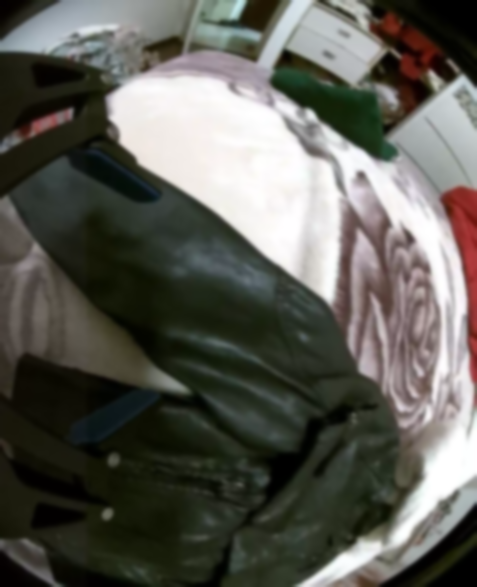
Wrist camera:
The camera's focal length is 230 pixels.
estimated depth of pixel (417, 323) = 300 mm
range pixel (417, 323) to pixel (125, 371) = 451 mm
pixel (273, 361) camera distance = 170 mm
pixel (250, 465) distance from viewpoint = 155 mm
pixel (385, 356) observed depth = 257 mm
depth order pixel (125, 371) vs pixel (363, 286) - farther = pixel (363, 286)
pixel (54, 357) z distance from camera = 159 mm
